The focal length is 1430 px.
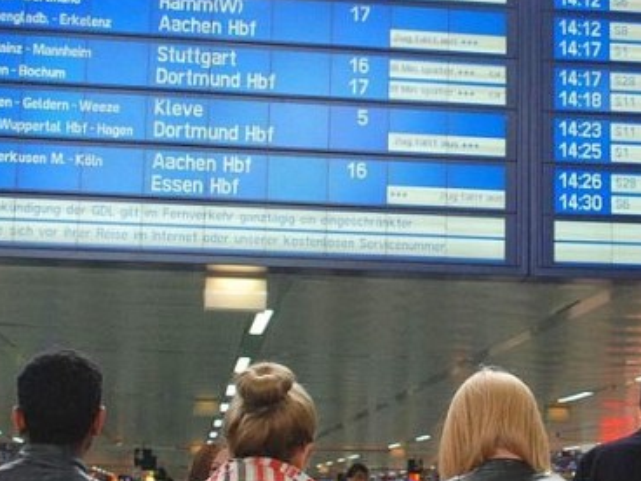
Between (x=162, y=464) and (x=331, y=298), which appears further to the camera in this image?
(x=162, y=464)

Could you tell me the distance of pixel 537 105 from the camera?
20.6 feet

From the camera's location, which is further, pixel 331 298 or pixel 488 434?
pixel 331 298

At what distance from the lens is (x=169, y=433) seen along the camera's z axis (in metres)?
27.7

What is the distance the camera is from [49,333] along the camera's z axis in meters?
11.3

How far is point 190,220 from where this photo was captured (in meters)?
6.04

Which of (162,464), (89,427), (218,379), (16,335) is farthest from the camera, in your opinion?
(162,464)

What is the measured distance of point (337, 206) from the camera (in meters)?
6.11

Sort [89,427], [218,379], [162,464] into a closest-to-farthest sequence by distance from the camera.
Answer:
[89,427] → [218,379] → [162,464]

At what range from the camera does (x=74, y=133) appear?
612 centimetres

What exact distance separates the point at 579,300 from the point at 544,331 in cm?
165

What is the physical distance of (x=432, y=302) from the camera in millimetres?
8921

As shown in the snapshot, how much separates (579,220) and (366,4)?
1.35 m

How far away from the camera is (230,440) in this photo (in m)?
3.54

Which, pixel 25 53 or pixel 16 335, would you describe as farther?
pixel 16 335

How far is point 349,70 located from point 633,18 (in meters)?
1.34

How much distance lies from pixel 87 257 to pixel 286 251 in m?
0.81

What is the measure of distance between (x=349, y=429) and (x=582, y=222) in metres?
20.6

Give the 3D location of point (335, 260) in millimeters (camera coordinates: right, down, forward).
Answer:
(64, 84, 6044)

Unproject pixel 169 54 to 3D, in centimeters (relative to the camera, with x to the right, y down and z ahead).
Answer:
(-64, -80, 625)

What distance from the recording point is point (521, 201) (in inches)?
243

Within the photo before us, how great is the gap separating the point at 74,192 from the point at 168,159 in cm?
41

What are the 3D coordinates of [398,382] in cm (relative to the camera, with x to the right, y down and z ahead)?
(84, 153, 1545)
